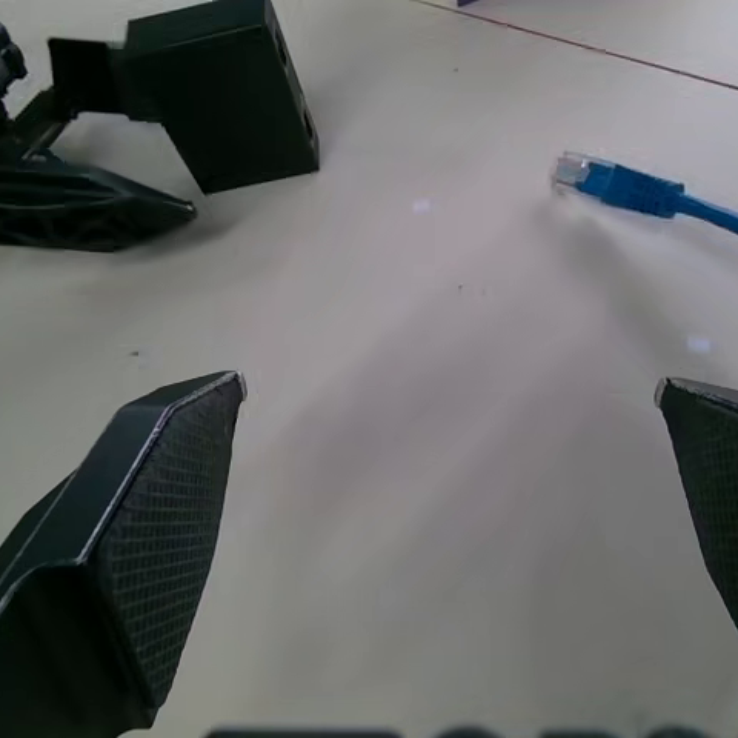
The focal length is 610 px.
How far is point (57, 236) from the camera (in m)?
0.200
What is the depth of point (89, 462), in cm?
6.9
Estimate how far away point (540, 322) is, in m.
0.162
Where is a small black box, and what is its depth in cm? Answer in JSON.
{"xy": [212, 65], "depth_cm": 18.2}
